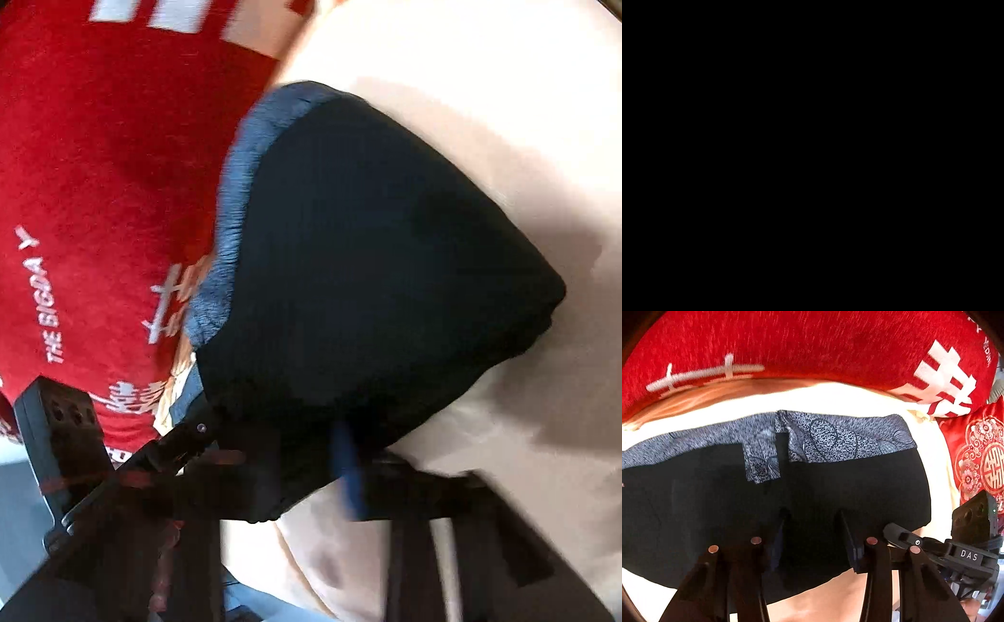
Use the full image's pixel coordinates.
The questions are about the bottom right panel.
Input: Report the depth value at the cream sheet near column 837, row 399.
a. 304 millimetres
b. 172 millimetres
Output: b. 172 millimetres
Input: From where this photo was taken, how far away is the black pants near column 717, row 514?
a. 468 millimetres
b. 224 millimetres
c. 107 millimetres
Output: c. 107 millimetres
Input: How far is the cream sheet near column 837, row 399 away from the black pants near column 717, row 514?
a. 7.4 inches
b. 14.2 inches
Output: a. 7.4 inches
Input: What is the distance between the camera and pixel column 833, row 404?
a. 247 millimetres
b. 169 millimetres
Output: b. 169 millimetres
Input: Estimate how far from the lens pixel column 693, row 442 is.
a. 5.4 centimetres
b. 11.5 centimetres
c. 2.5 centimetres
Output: b. 11.5 centimetres
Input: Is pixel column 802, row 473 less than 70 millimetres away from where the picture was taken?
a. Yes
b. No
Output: b. No
